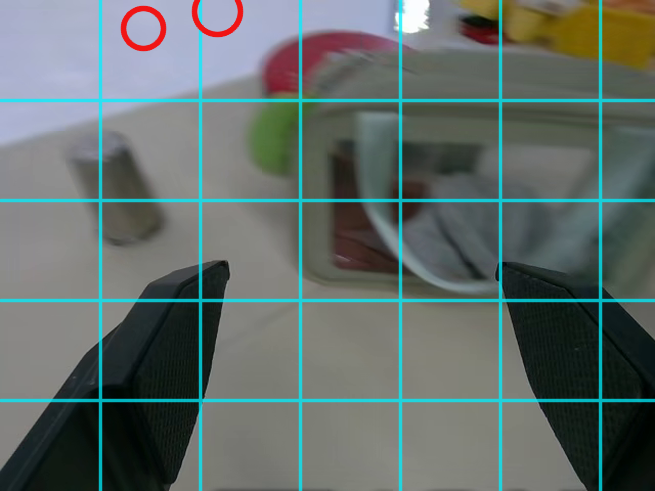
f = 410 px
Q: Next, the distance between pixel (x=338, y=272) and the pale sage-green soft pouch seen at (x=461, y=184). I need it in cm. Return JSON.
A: {"answer_cm": 11.2}
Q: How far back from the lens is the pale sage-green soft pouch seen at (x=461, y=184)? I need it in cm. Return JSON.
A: {"answer_cm": 29.4}
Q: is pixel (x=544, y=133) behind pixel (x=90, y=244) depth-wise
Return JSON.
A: {"answer": false}
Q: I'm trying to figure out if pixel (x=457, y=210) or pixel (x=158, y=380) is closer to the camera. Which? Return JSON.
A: {"answer": "pixel (x=158, y=380)"}
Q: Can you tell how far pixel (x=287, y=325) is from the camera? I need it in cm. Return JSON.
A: {"answer_cm": 29.3}
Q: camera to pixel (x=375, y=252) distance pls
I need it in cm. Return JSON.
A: {"answer_cm": 29.6}
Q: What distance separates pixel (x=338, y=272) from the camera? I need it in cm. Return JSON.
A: {"answer_cm": 31.3}
